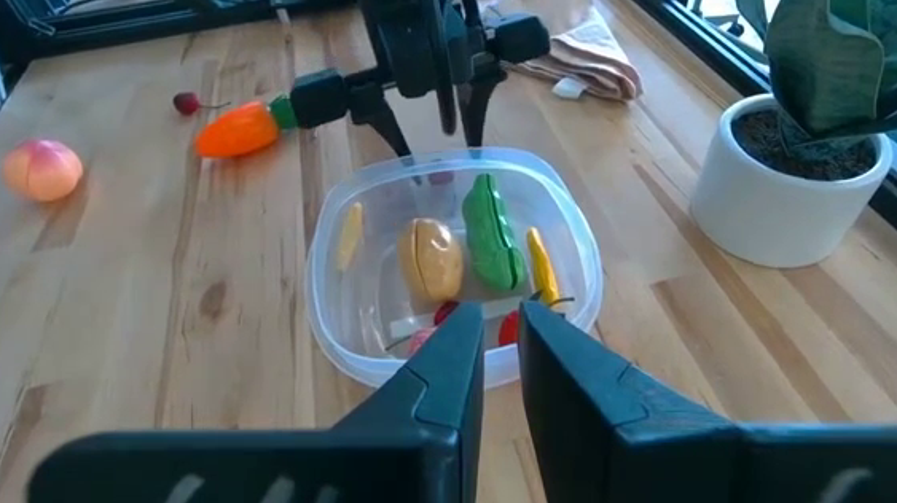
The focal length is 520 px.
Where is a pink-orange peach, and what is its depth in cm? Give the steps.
Position in the image: (42, 166)
Opposite edges: (42, 140), (42, 201)
Size in the image = 201 - 140 = 61 px
Physical size ≈ 5.2 cm
Depth = focal length × physical size / size in the image = 520 × 5.2 / 61 = 44.3 cm
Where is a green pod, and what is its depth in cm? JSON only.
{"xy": [499, 263], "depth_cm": 32.5}
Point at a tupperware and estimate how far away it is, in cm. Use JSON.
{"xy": [360, 303], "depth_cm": 34.8}
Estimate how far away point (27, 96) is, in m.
0.590
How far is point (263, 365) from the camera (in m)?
0.332
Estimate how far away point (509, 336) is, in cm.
31.9
